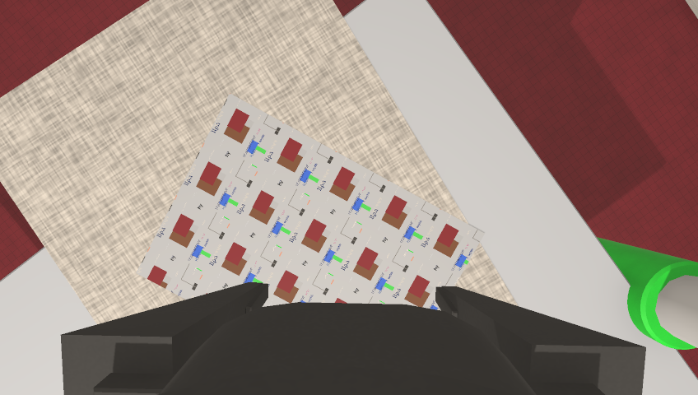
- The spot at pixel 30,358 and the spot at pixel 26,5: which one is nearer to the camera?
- The spot at pixel 30,358
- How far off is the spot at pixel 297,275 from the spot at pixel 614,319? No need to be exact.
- 33 cm
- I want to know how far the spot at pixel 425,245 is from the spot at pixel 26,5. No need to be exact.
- 156 cm
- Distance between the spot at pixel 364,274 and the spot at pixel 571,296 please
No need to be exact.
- 22 cm
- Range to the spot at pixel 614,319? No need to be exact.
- 39 cm
